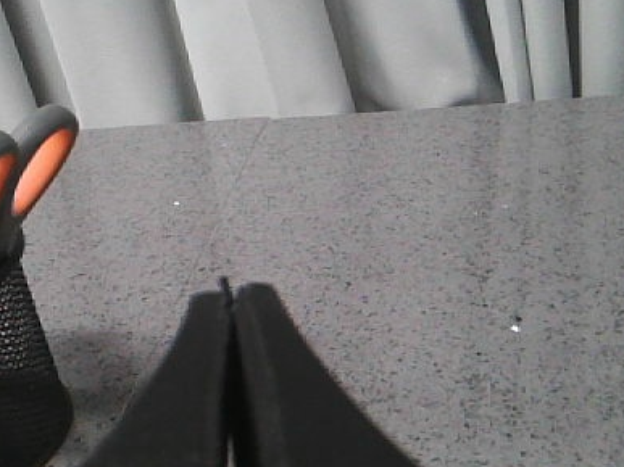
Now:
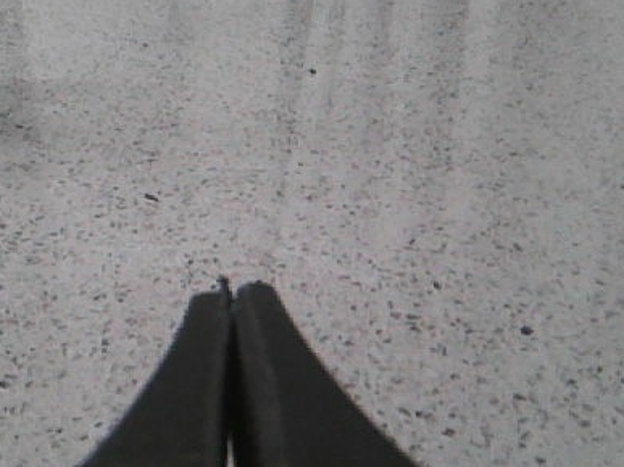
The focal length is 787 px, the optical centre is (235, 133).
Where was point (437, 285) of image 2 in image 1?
out of view
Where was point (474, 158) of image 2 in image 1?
out of view
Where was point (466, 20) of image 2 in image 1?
out of view
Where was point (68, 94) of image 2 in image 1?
hidden
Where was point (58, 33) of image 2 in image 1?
[267, 268]
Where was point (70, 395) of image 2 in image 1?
out of view
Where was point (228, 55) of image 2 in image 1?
[430, 295]
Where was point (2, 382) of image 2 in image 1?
out of view
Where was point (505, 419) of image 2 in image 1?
out of view
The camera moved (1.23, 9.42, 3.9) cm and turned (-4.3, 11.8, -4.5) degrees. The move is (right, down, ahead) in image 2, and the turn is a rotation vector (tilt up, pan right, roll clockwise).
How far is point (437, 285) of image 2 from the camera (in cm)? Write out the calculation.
In image 1: out of view, so can't triangulate
Depth ≈ 23.2 cm
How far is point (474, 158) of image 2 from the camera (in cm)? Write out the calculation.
In image 1: out of view, so can't triangulate
Depth ≈ 29.4 cm
